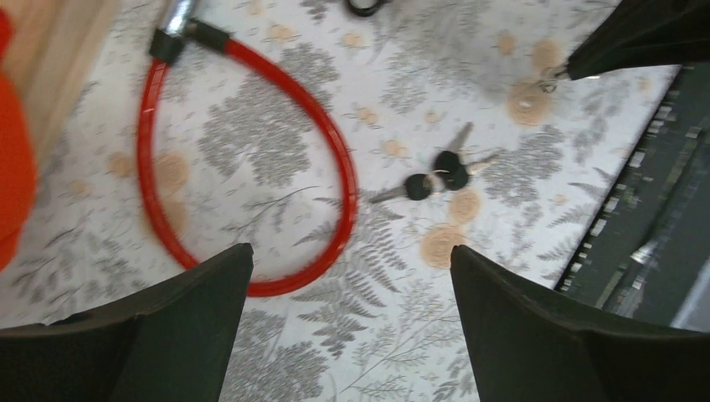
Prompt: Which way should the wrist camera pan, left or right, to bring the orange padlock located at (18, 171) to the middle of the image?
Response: left

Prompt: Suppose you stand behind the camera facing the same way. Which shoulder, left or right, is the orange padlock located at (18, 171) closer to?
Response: left

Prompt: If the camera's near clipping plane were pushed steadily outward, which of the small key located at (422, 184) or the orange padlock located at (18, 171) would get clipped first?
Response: the orange padlock

